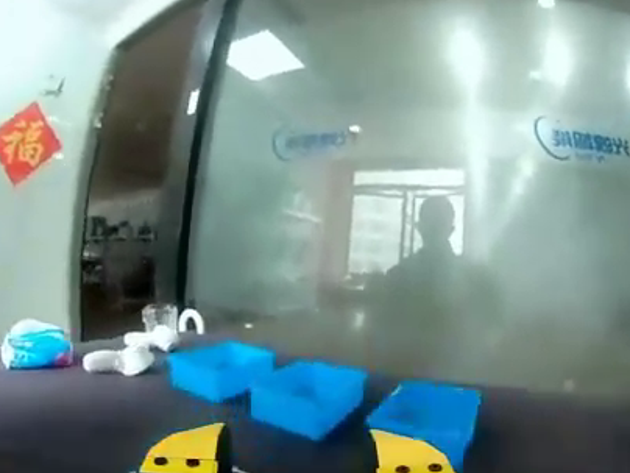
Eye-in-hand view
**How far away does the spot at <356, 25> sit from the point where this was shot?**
77.6 cm

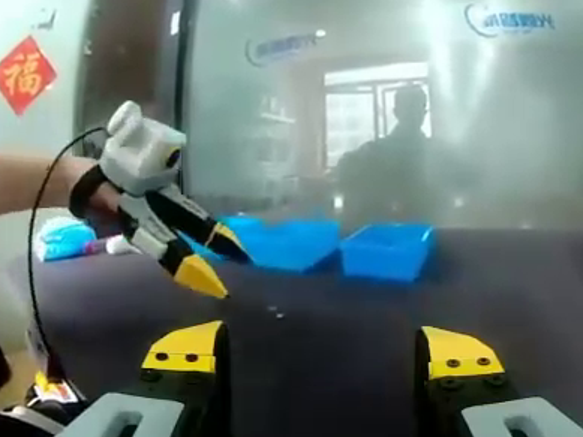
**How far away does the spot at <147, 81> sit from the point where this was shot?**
116.5 cm

